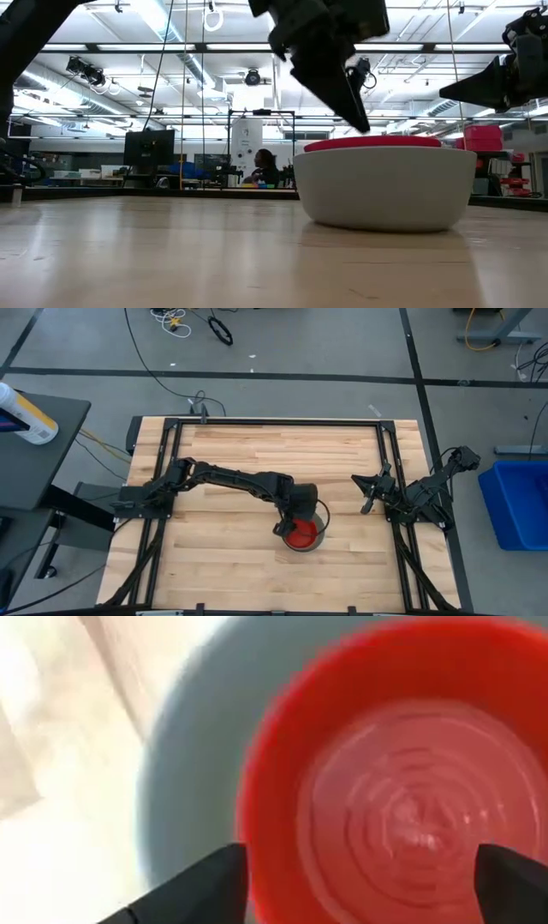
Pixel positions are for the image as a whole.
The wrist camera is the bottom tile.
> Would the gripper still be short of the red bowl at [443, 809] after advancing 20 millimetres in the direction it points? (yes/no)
yes
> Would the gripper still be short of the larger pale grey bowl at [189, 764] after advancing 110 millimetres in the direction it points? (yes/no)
no
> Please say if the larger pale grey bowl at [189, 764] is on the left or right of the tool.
left
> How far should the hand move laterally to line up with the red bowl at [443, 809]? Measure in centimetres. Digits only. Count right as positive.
2.9
